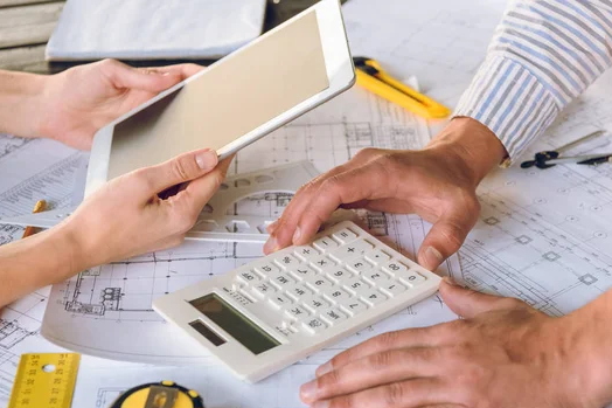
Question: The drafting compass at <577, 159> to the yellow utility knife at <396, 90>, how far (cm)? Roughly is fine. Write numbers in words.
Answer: seventeen centimetres

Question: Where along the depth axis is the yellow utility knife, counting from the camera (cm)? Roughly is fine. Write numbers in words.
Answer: one hundred three centimetres

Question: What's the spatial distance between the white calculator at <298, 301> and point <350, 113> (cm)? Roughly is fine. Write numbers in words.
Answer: twenty-eight centimetres

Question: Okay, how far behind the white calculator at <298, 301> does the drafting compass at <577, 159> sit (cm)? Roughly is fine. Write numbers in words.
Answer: seventeen centimetres

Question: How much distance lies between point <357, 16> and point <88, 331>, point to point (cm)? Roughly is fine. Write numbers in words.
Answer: fifty centimetres

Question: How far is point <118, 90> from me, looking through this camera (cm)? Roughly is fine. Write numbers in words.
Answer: ninety-eight centimetres

